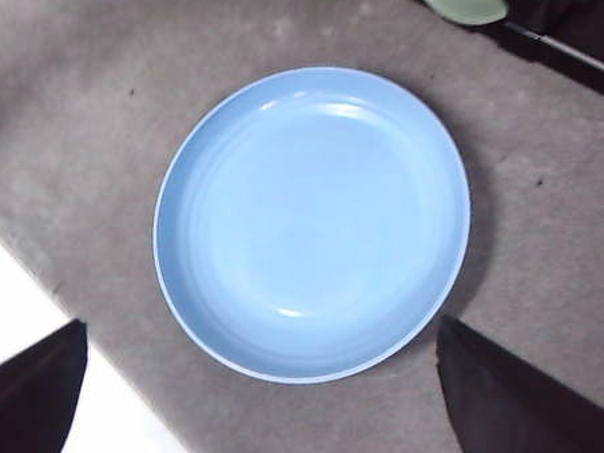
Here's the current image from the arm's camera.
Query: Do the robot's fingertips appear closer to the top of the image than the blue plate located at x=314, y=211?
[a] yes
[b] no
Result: b
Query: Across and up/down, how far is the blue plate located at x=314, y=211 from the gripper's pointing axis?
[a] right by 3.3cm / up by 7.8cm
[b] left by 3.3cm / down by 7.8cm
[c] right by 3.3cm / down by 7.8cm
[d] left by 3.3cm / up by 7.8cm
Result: c
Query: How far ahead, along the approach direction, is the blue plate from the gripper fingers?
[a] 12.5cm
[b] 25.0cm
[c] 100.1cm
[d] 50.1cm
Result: b
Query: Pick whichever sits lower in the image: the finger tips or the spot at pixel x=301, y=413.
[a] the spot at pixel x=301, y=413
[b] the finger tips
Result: a
